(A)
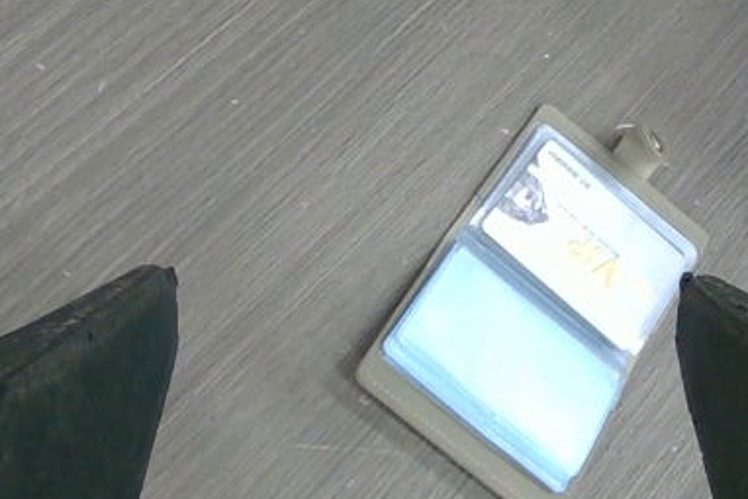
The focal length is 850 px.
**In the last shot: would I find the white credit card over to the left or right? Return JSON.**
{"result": "right"}

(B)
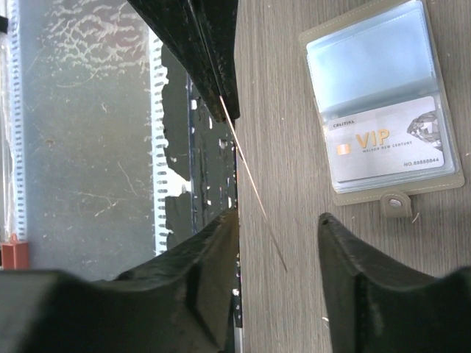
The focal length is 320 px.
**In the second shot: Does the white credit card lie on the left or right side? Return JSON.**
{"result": "right"}

